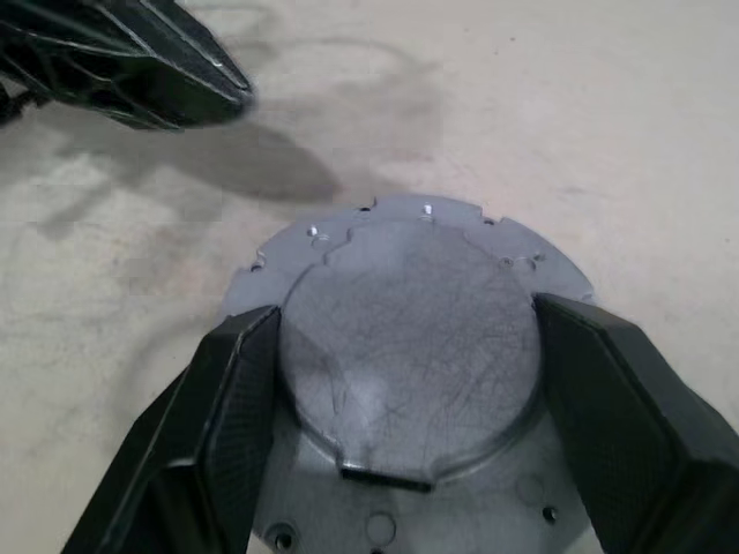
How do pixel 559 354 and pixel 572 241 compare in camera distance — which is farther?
pixel 572 241

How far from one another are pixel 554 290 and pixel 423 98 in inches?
4.99

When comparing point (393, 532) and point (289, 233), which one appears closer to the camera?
point (393, 532)

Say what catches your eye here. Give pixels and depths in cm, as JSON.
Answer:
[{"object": "lid", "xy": [407, 247], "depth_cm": 11.2}]

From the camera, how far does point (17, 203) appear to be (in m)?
0.17

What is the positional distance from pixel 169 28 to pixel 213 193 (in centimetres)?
8.0

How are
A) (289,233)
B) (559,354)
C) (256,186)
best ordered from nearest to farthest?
(559,354)
(289,233)
(256,186)

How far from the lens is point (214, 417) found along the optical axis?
0.06 meters

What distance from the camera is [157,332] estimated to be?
0.461ft

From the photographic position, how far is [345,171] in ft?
0.59

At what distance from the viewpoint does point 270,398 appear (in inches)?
3.67

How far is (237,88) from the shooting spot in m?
0.10

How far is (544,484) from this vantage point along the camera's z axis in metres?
0.09

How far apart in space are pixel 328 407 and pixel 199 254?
0.09 metres

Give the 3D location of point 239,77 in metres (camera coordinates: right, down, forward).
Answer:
(-0.028, -0.045, 0.103)

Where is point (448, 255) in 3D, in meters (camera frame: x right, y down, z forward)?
(0.020, -0.005, 0.110)

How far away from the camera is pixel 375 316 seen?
10.1cm

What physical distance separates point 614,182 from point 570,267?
0.264ft
